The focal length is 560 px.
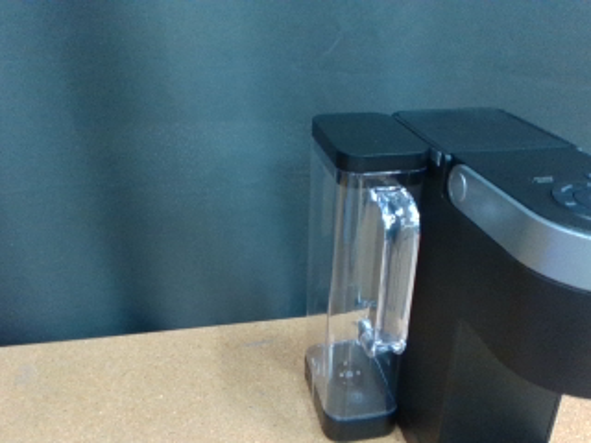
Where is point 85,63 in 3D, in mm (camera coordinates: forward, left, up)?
(584, 224, 161)

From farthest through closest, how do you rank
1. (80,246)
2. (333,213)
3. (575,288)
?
(80,246), (333,213), (575,288)

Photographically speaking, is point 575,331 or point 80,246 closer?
point 575,331

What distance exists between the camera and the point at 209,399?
0.613 metres

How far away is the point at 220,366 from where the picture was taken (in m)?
0.662

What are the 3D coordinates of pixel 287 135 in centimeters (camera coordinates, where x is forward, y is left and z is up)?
(64.7, 2.0, 9.8)

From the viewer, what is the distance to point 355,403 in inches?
21.62

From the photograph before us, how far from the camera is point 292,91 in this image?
627mm

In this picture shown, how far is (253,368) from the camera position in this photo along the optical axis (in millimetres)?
660

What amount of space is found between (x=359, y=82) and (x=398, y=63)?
47 mm

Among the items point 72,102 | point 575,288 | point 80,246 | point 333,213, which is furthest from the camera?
point 80,246

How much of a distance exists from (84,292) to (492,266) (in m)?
0.505

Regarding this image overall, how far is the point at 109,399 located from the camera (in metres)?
0.611

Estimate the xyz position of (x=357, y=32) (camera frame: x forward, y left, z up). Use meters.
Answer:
(0.606, -0.056, 0.202)

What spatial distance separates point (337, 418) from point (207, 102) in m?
0.355

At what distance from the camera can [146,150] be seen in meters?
0.629

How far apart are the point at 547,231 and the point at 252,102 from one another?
14.98 inches

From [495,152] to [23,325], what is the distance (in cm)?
58.6

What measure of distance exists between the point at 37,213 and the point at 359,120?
1.259 ft

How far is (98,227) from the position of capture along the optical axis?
661mm

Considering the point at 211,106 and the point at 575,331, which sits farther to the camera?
the point at 211,106

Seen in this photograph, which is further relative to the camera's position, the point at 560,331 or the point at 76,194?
the point at 76,194

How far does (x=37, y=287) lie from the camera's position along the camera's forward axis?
0.681 m
